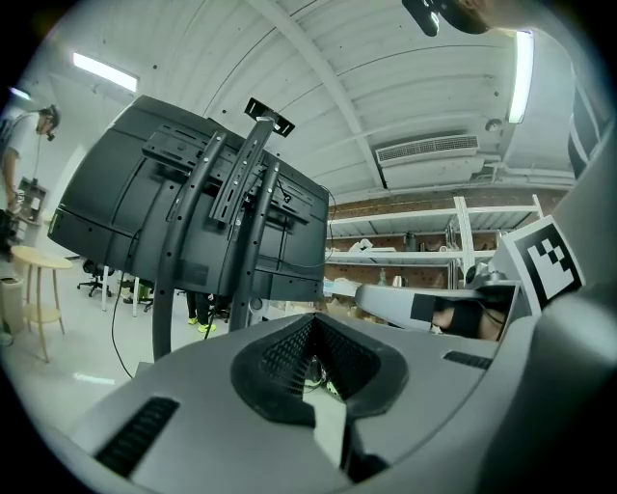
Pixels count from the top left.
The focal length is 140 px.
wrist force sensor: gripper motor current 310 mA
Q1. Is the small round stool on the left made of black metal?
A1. No, it's light wood.

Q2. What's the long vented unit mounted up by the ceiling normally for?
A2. It's an air conditioner, used to cool or heat the room.

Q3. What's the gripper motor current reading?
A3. 310 mA

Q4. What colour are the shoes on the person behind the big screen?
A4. Bright yellow-green.

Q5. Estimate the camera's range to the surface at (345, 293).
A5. about 1.49 m

